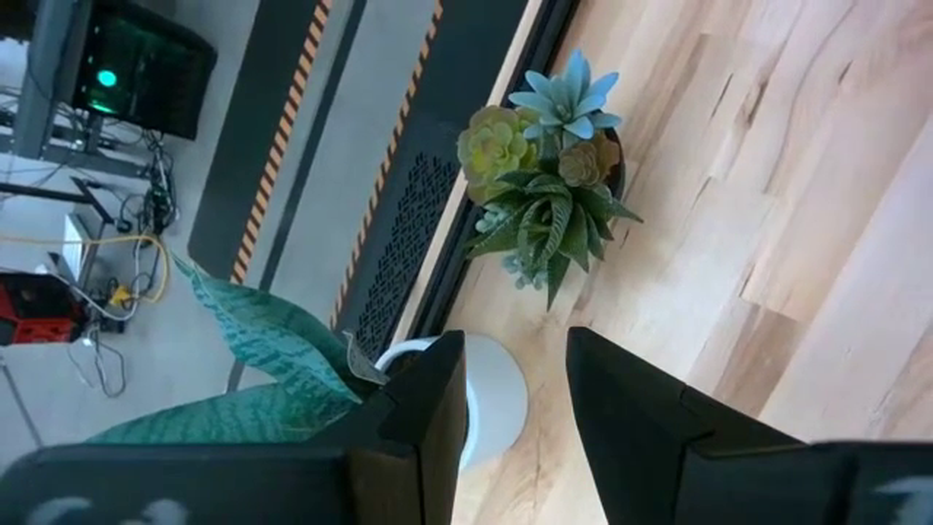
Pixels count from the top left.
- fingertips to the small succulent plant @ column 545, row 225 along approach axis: 15cm
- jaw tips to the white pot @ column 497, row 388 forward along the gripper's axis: 18cm
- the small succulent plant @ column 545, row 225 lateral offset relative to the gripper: 3cm to the right
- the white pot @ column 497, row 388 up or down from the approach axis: down
